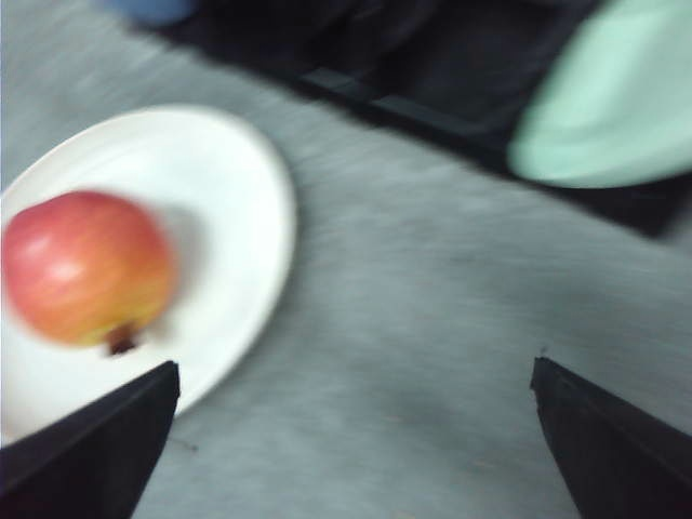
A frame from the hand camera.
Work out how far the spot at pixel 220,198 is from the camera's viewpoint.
~29.4 cm.

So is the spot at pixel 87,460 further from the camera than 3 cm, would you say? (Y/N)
Y.

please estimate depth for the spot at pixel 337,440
~22.5 cm.

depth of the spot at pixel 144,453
~9.2 cm.

